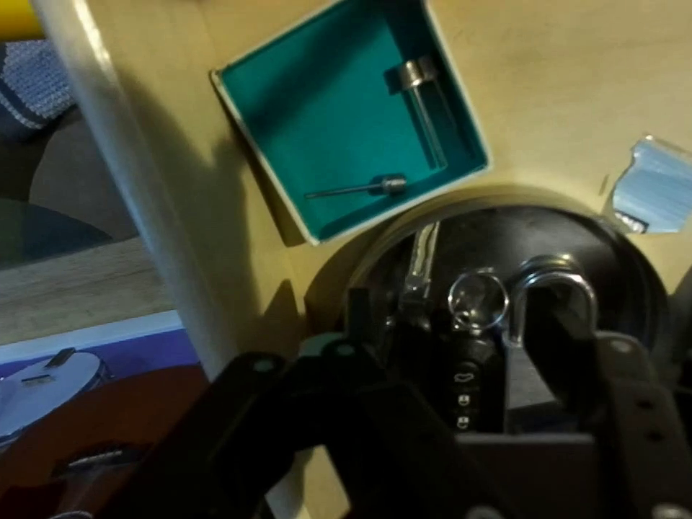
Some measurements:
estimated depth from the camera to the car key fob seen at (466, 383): 202 millimeters.
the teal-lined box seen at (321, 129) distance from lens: 187 millimeters.
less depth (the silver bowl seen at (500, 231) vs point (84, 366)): The silver bowl seen at (500, 231).
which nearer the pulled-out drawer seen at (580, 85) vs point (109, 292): The pulled-out drawer seen at (580, 85).
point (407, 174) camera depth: 192 millimeters.
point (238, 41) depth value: 179 millimeters.
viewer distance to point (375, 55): 175 millimeters.
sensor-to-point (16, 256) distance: 1422 millimeters.
